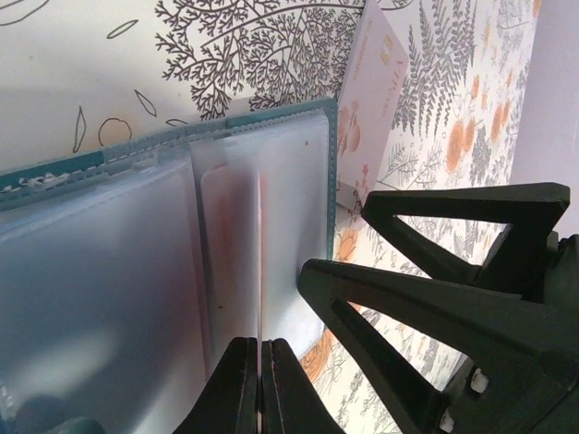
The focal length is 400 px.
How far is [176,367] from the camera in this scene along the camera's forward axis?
0.11 meters

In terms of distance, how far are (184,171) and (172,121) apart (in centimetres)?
1.4

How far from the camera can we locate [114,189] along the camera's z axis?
8.4 cm

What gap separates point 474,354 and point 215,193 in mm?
80

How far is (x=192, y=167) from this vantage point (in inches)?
4.03

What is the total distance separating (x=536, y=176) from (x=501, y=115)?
21.9cm

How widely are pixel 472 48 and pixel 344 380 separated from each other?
0.26 m

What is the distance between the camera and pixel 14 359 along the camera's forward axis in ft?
0.23

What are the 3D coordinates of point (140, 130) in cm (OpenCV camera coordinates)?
(-3.6, -2.1, 9.4)

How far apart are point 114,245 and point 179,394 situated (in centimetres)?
5.5

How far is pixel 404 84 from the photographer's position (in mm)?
220

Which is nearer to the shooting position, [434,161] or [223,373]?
[223,373]

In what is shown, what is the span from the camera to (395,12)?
0.635 feet

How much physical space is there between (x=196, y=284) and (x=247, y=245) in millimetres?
22

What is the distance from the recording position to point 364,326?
0.477ft

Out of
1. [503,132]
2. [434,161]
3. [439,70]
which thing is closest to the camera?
[439,70]

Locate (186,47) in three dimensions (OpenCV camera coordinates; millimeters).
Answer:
(-27, -44, 101)

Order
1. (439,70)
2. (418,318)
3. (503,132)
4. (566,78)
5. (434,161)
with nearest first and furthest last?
1. (418,318)
2. (439,70)
3. (434,161)
4. (503,132)
5. (566,78)

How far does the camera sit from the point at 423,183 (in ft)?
0.92

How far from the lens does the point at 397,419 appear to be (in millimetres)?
136

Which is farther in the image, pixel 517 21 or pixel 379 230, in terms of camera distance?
pixel 517 21

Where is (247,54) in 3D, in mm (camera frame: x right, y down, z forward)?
(-13, -49, 119)

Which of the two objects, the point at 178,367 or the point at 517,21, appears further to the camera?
the point at 517,21
